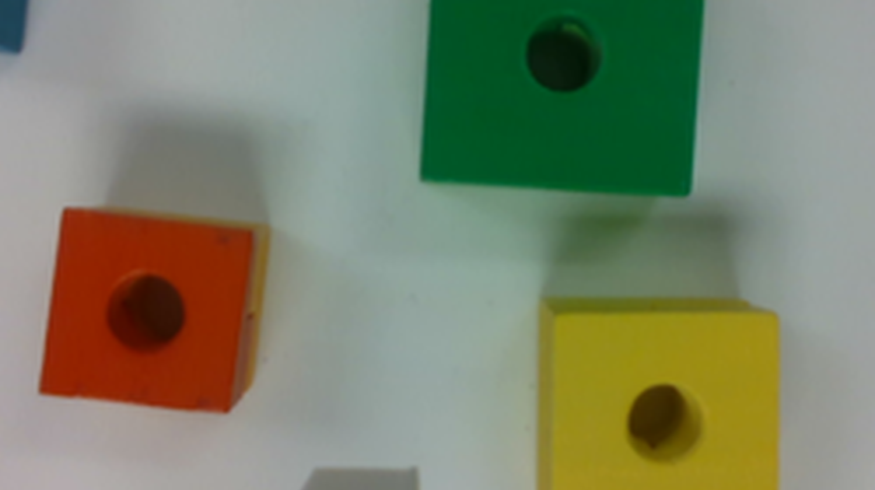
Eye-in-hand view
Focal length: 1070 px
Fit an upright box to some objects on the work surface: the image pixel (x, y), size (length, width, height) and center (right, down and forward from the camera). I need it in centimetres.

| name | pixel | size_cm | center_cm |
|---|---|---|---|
| orange wooden block | [166, 313] | [4.1, 3.9, 2.9] | [-6.0, 1.3, 24.2] |

